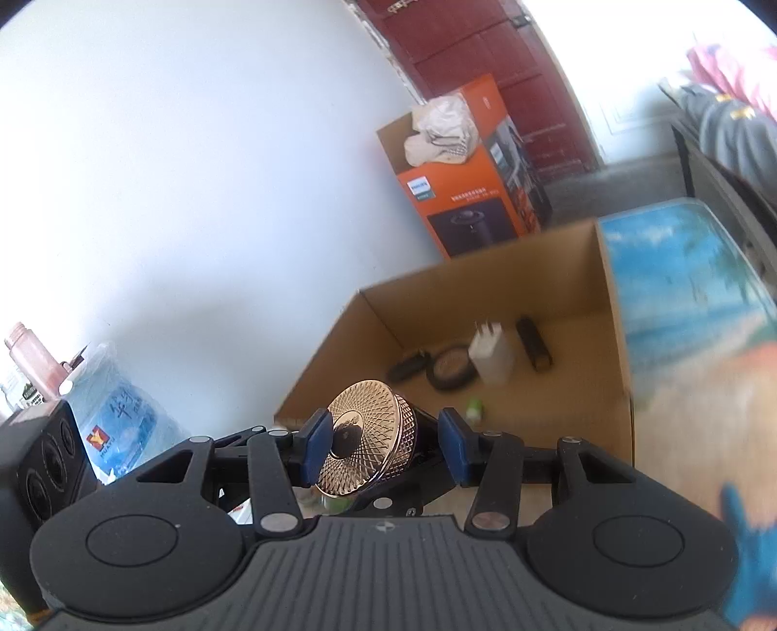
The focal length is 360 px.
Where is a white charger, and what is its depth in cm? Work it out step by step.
Location: (492, 356)
Endpoints: (477, 326), (505, 382)
Apparent size = √((505 − 477)² + (382 − 326)²) = 63 px
Actual size ≈ 6.5 cm
Depth = focal length × actual size / apparent size = 360 × 6.5 / 63 = 37.1 cm
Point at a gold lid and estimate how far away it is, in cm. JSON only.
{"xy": [373, 443], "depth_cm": 13.5}
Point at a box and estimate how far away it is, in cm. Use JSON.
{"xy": [486, 200], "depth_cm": 125.8}
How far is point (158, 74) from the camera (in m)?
0.73
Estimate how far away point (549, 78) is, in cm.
135.7
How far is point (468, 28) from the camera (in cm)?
133.4
